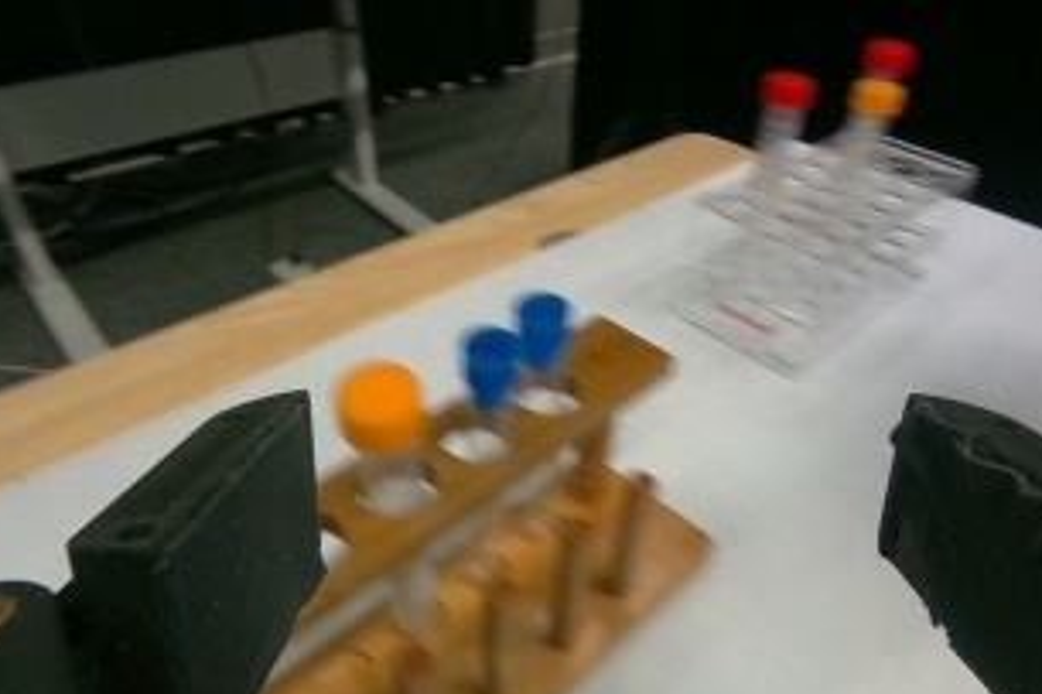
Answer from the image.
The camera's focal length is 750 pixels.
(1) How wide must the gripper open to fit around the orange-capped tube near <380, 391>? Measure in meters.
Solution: A grasp on the orange-capped tube near <380, 391> requires a jaw opening of about 0.016 meters.
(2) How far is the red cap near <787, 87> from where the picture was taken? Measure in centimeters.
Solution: The red cap near <787, 87> sits 35.3 centimeters from the camera.
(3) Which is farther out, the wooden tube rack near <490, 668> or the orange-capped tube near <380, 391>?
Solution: Looking at the wooden tube rack near <490, 668> and the orange-capped tube near <380, 391>, the one further back is the wooden tube rack.
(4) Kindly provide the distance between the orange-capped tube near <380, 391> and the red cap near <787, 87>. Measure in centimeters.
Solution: The straight-line distance between the orange-capped tube near <380, 391> and the red cap near <787, 87> is 28.2 centimeters.
